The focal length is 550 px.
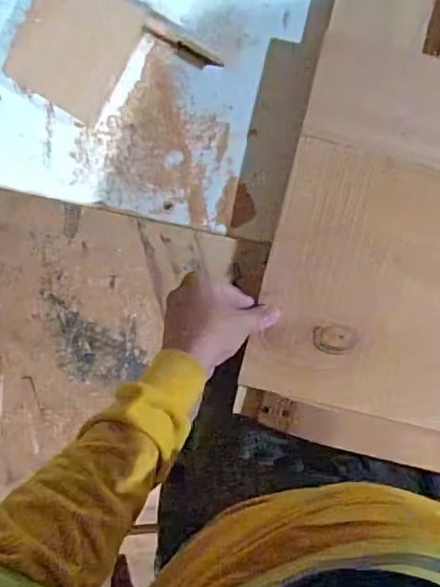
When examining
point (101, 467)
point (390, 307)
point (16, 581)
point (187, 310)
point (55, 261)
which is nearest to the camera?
point (16, 581)

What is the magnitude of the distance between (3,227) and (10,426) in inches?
19.16

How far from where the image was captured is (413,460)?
0.508 m

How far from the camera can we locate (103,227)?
1.336 metres

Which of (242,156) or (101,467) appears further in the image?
(242,156)

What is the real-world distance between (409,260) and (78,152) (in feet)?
1.141

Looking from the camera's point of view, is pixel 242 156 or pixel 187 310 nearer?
pixel 187 310

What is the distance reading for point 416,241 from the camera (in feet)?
1.732

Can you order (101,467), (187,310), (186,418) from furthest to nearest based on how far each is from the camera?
(187,310)
(186,418)
(101,467)

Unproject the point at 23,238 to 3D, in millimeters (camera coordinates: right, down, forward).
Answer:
(-465, -126, 1350)

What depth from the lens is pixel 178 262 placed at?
4.314ft

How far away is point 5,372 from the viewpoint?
1.369 m

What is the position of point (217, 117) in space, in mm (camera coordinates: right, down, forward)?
(-1, -175, 565)

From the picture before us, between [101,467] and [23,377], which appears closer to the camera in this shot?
[101,467]

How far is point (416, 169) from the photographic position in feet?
1.712

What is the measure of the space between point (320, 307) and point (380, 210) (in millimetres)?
109

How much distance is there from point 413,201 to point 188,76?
0.252 meters

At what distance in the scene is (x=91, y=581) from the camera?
343 mm

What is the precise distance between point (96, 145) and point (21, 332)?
2.957 ft

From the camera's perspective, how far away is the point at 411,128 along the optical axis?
0.518 meters

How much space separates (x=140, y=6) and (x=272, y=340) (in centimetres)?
34.6

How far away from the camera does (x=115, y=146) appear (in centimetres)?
57.4

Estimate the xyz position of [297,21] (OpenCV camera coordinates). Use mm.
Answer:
(76, -264, 557)
